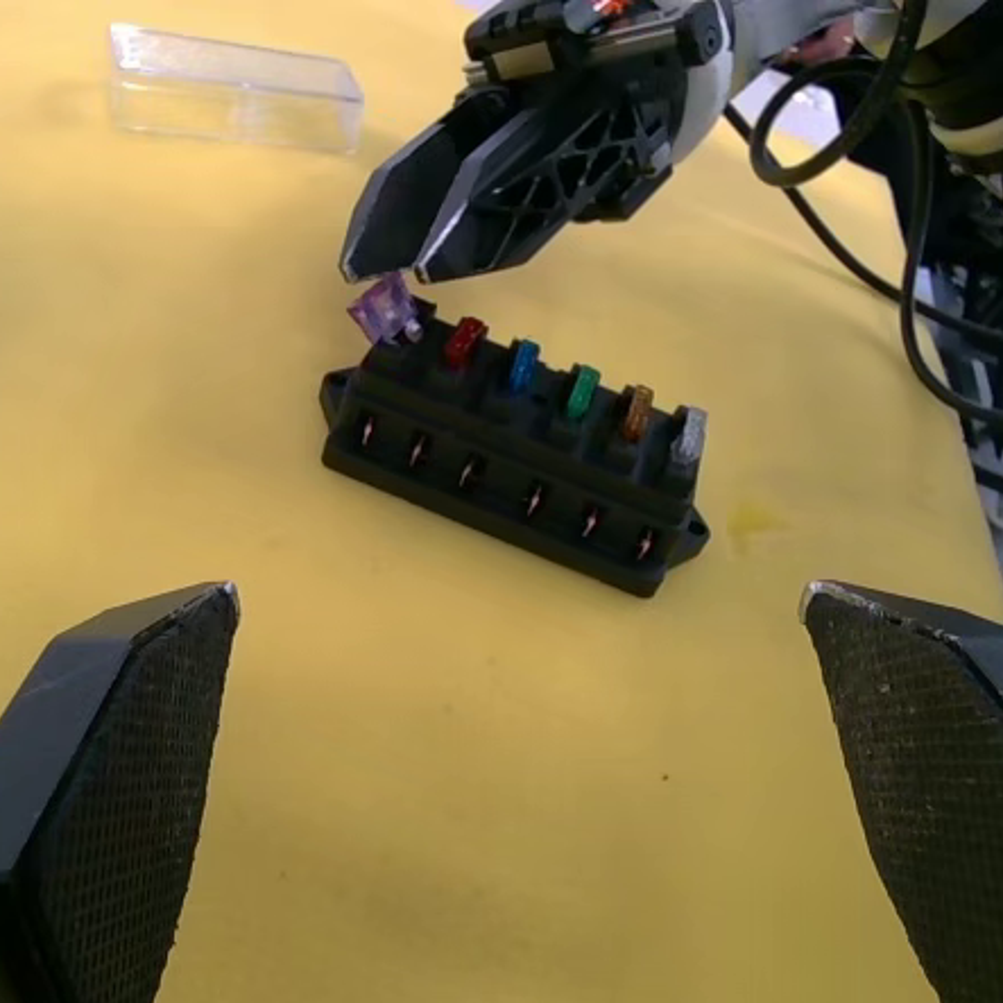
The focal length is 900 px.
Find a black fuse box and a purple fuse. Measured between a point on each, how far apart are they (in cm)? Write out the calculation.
Black fuse box: pixel (551, 463), depth ≈ 22.8 cm
Purple fuse: pixel (383, 311), depth ≈ 23.1 cm
Offset across the image ≈ 5.8 cm
Depth offset = 23.1 − 22.8 = 0.3 cm
Distance = √(offset across the image² + depth offset²) = √(5.8² + 0.3²) = 5.8 cm
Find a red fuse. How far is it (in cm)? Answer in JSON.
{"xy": [469, 333], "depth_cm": 23.3}
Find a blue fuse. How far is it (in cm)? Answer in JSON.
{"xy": [524, 352], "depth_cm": 23.4}
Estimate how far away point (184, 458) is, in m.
0.237
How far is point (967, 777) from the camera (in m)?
0.073
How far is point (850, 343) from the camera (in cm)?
36.3
